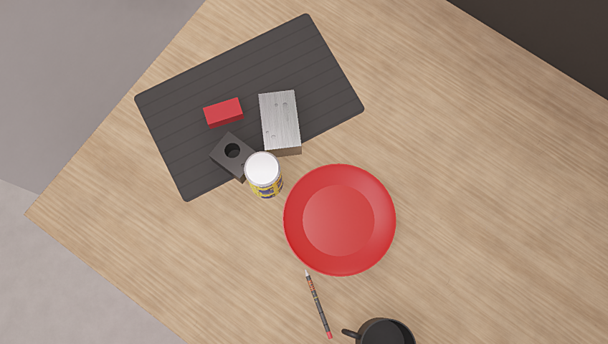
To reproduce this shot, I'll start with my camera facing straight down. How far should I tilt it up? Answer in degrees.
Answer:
14 degrees
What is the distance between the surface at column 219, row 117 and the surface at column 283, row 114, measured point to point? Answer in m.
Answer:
0.14m
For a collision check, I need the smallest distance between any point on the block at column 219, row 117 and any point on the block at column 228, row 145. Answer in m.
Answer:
0.03m
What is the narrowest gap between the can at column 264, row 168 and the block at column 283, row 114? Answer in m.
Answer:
0.02m
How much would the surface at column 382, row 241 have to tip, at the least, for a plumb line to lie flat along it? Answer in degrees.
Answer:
67 degrees
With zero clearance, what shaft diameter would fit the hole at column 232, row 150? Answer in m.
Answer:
0.03m
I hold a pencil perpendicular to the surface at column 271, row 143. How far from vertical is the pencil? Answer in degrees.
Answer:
1 degree
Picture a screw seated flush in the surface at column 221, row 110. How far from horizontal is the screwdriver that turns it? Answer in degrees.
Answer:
90 degrees
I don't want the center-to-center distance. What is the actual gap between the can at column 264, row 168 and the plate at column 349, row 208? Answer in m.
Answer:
0.02m
